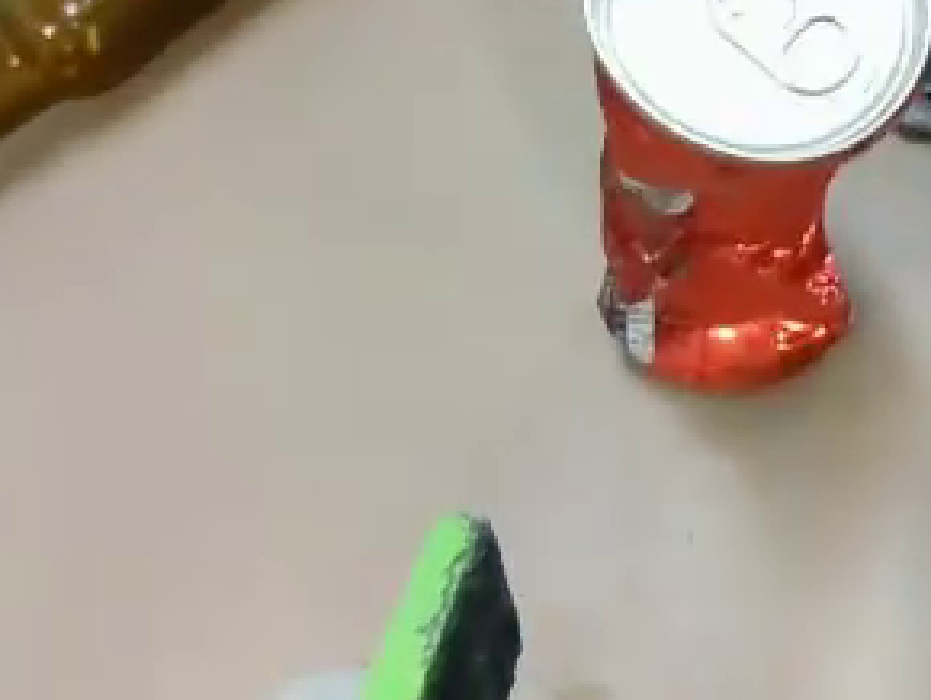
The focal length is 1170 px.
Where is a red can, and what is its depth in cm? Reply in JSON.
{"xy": [746, 149], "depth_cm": 16.0}
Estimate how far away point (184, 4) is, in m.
0.335
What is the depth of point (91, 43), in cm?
32.3
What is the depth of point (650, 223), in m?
0.207
